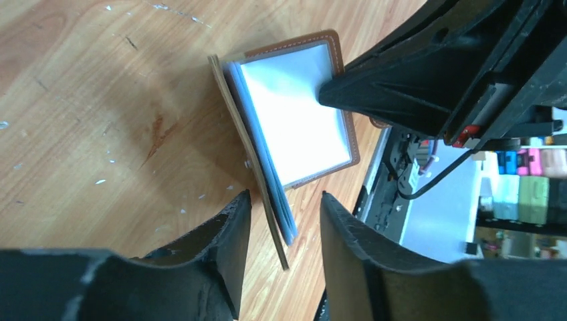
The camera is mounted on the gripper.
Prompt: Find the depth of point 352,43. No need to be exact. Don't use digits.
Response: thirty centimetres

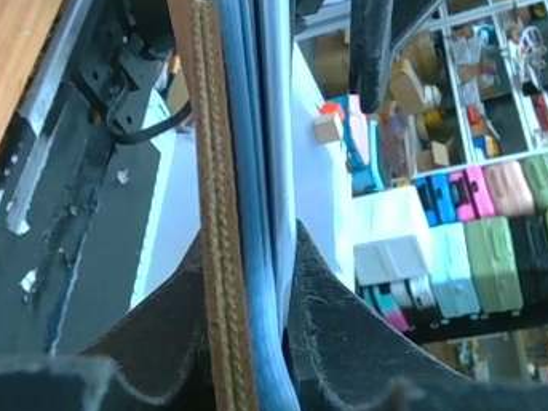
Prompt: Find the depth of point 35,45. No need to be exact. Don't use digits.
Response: thirty-eight centimetres

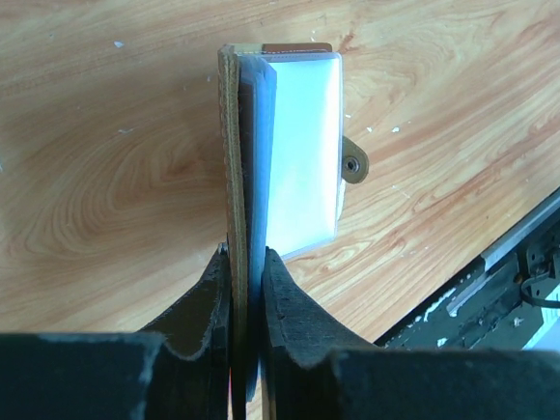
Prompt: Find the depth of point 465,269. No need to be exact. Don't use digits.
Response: thirty-seven centimetres

